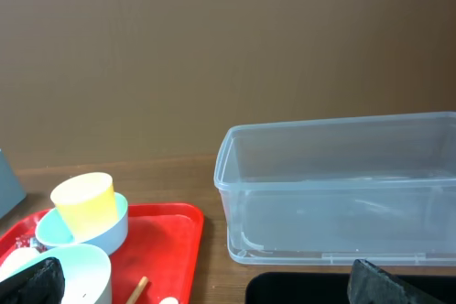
Query: How much space is there between your fingertips and the cup seen at [85, 201]? Use a full sentence.
Result: From the end effector fingertips to the cup seen at [85, 201] it is 28.6 centimetres.
Query: Give the depth of the black tray seen at [300, 298] relative to the camera. Use a full sentence.
Result: Looking through the camera, the black tray seen at [300, 298] is about 26.9 centimetres away.
Query: Give me the range from the camera to the stick seen at [128, 302]. Use a full sentence.
Result: The distance between the lens and the stick seen at [128, 302] is 30.3 centimetres.
Query: In which lateral direction, left or right, does the black tray seen at [300, 298] sit relative to the gripper? Use a full sentence.
Result: Horizontally, the black tray seen at [300, 298] is offset from the gripper to the right.
Query: What is the lateral distance, with direction, from the gripper tips to the stick seen at [128, 302]? Use a full sentence.
Result: Relative to the jaws, the side-to-side position of the stick seen at [128, 302] is 8.0 centimetres left.
